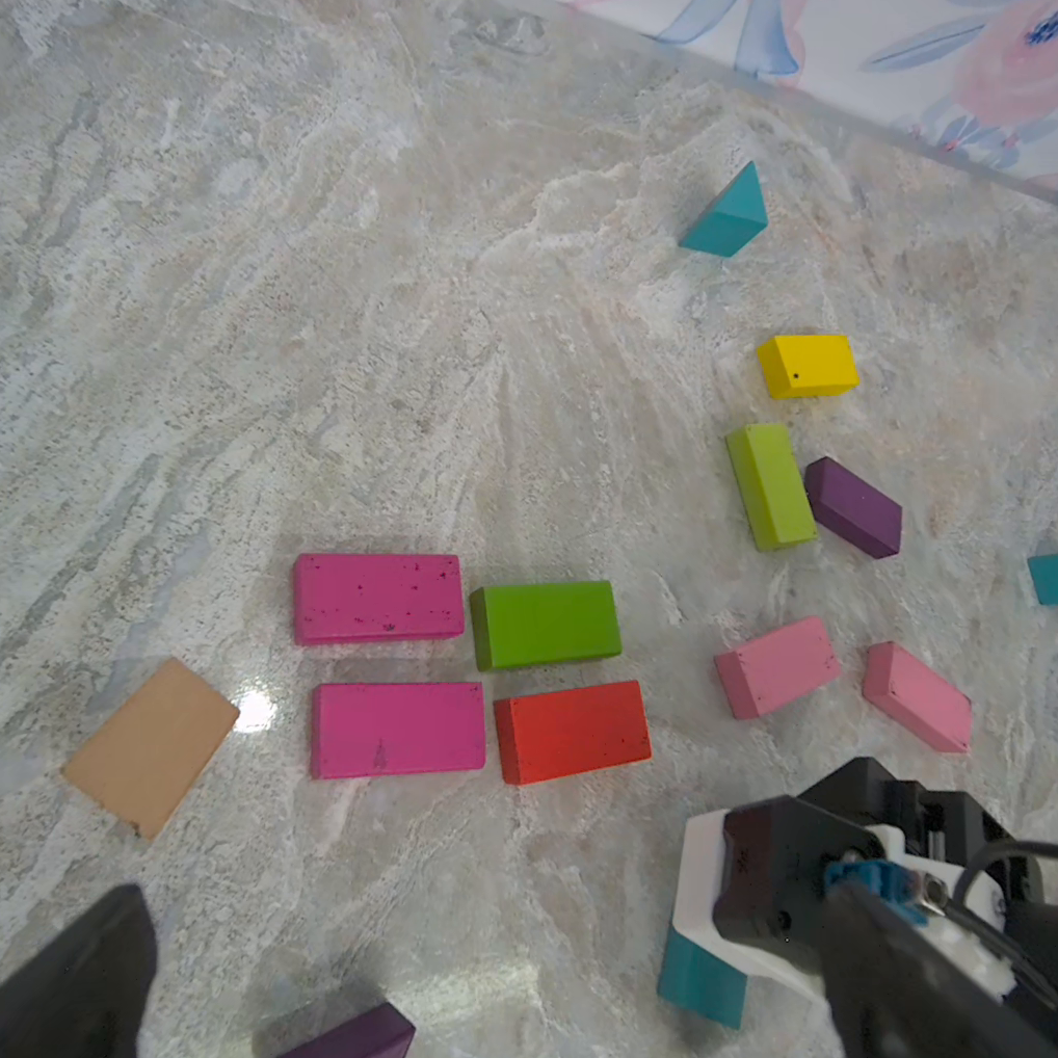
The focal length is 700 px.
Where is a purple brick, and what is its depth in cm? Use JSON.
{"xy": [849, 506], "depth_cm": 37.5}
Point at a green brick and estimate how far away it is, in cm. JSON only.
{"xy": [551, 623], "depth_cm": 27.7}
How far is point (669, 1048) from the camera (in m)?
0.264
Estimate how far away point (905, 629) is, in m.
0.387
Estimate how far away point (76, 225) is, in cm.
25.7
